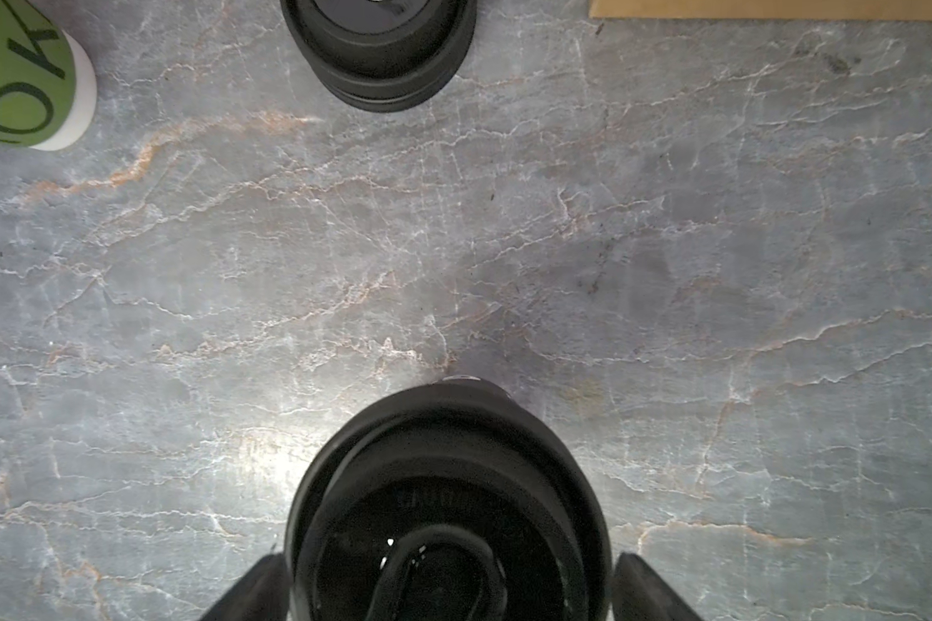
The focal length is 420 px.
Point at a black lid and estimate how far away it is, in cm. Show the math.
Pixel: (381, 33)
Edge pixels: (297, 44), (469, 44)
Size in the image = 469 − 297 = 172 px
Physical size ≈ 7.8 cm
Distance from the camera = focal length × physical size ÷ size in the image = 420 × 7.8 ÷ 172 = 19.0 cm
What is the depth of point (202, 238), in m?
0.227
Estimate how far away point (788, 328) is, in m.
0.203
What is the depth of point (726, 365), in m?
0.207
